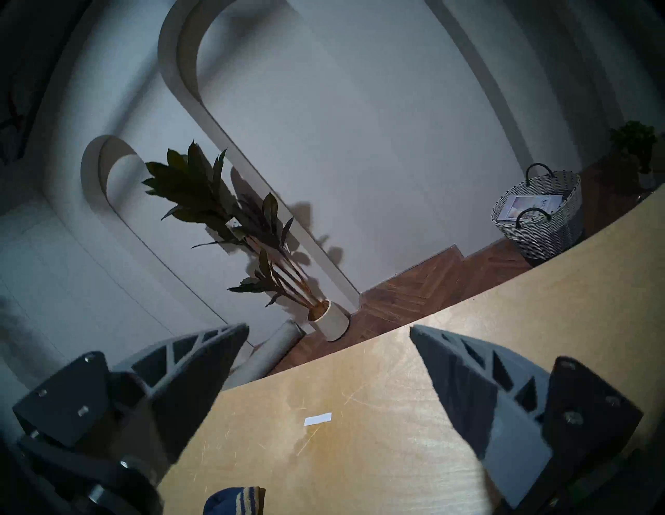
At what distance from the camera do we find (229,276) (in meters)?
2.112

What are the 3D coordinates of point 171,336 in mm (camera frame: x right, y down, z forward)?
(-1534, 779, 2326)

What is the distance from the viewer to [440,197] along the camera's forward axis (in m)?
1.391

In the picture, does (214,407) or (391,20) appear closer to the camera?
(214,407)

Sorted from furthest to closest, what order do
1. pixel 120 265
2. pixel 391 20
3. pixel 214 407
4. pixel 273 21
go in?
1. pixel 120 265
2. pixel 273 21
3. pixel 391 20
4. pixel 214 407

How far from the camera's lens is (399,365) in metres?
0.288

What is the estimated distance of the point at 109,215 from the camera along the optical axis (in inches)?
75.29

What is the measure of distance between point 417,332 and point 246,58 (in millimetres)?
1775

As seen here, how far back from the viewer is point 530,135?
126.4 centimetres

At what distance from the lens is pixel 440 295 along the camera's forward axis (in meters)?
1.410

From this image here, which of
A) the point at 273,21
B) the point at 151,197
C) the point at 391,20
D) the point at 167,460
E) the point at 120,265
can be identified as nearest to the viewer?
the point at 167,460

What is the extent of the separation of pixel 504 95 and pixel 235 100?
156.9 centimetres

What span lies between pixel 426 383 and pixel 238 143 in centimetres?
173.4

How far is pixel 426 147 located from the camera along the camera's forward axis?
1268 mm

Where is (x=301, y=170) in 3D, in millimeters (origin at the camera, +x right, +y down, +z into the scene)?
(-177, -556, 1612)

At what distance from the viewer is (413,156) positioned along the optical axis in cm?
130.5

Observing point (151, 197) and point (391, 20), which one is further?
point (151, 197)

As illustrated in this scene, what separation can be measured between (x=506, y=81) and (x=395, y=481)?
1767 millimetres

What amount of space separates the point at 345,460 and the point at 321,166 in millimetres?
1554

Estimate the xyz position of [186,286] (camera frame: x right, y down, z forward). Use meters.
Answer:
(-1.313, 0.275, 2.255)

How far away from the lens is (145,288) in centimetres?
209.2

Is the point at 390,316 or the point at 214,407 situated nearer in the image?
the point at 214,407

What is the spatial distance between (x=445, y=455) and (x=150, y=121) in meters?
1.963
